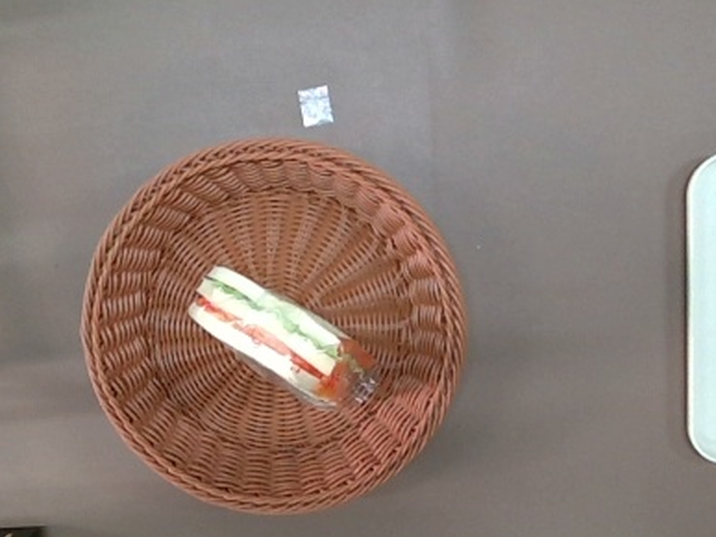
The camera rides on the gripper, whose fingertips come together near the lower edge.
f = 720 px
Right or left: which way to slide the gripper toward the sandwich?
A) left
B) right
A)
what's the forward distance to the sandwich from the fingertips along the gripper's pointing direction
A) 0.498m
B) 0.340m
B)
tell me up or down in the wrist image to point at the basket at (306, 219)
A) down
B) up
B)
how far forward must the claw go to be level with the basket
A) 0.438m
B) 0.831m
A)
